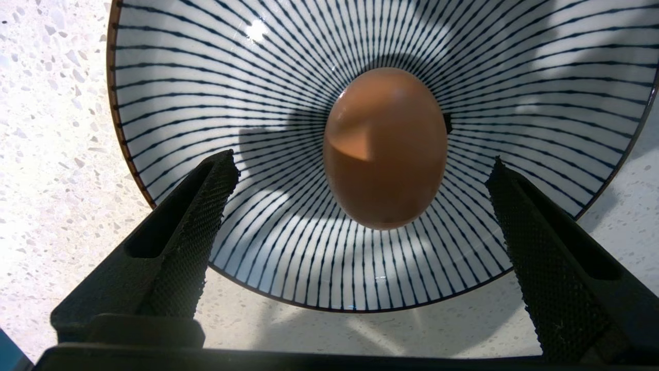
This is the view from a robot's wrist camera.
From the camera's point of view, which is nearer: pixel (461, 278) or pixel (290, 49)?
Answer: pixel (290, 49)
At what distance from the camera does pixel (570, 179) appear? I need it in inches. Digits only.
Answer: 5.4
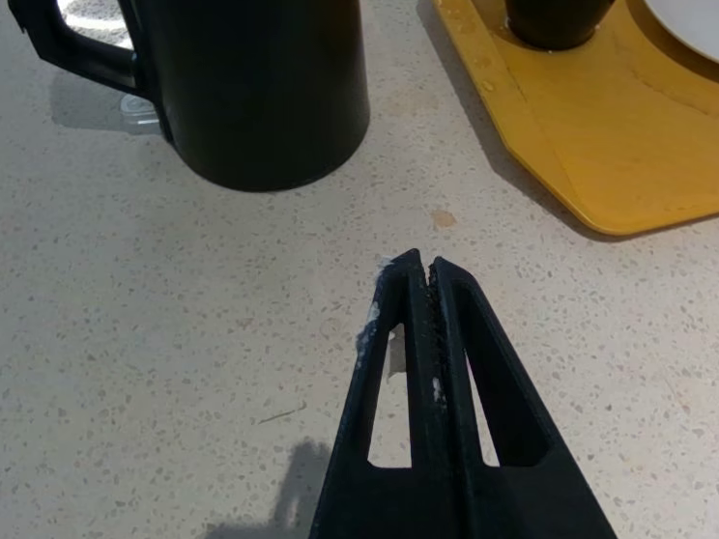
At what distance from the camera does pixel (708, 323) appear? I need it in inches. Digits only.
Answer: 13.6
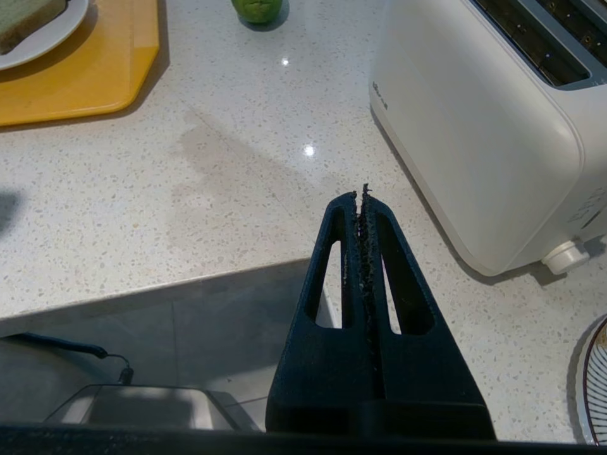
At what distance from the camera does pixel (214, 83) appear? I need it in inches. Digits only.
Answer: 17.7
